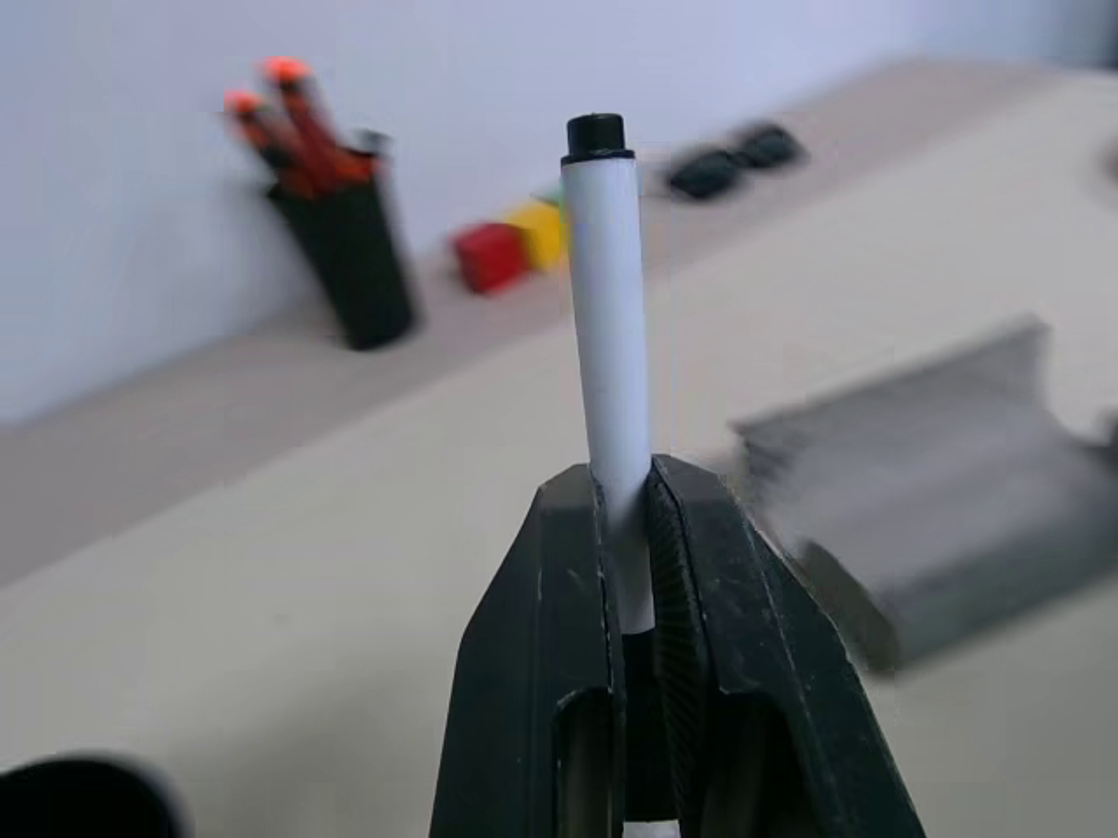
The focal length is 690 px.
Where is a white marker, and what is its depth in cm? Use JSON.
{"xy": [600, 166], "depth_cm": 8.4}
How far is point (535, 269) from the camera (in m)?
0.542
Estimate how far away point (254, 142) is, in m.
0.423
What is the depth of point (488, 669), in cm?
6.3
